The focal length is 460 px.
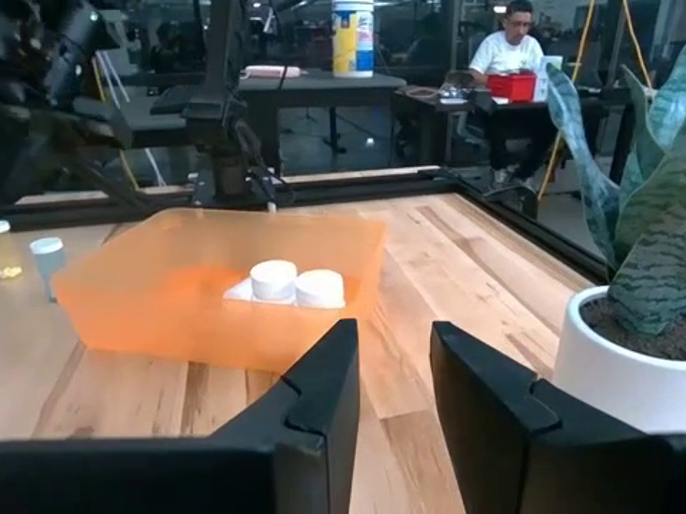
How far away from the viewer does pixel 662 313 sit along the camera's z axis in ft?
0.853

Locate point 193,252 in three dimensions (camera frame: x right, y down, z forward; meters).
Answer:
(-0.172, -0.006, 0.540)

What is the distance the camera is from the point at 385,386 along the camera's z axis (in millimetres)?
344

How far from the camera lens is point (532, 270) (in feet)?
1.673

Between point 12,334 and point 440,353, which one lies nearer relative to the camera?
point 440,353

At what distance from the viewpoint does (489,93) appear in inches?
100.78

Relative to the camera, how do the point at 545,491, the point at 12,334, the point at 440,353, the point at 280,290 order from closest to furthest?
the point at 545,491 < the point at 440,353 < the point at 280,290 < the point at 12,334

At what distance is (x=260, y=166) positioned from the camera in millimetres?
730

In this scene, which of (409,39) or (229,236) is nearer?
(229,236)

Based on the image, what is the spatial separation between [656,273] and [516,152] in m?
3.261

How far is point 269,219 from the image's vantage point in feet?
1.661

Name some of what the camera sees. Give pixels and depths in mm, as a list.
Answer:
- person [508, 52]: 2714 mm

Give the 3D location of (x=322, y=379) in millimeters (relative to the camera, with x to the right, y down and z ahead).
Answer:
(-3, 20, 76)

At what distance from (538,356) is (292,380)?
0.344 m

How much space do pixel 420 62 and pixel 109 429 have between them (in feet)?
11.933

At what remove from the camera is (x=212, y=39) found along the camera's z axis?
63.6 centimetres

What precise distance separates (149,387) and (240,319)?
9.1cm

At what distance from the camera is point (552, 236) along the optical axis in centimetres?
57.2
